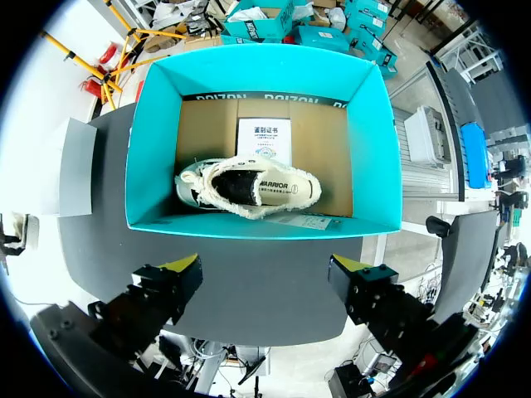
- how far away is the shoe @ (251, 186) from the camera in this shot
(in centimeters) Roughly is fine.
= 27
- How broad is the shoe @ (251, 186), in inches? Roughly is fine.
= 4
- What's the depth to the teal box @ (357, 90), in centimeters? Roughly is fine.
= 28
